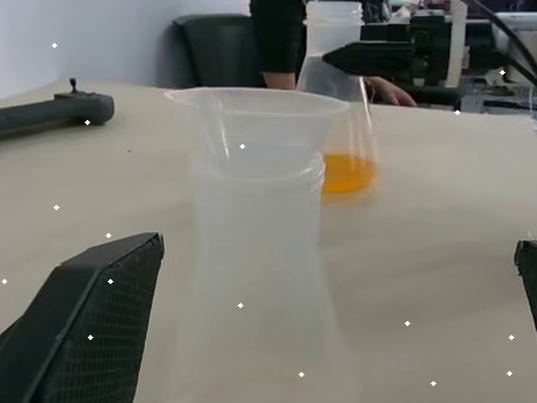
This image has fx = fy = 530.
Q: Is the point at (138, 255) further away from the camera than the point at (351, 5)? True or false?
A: False
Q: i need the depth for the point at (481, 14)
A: Around 39.1 centimetres
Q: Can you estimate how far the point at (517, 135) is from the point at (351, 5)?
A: Around 38.8 centimetres
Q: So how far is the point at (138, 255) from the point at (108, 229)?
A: Around 34.7 centimetres
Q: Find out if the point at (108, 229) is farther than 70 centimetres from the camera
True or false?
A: False
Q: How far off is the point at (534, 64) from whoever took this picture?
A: Around 38.6 centimetres
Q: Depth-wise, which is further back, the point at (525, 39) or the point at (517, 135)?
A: The point at (517, 135)
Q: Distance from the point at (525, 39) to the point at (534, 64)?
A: Around 1.9 centimetres
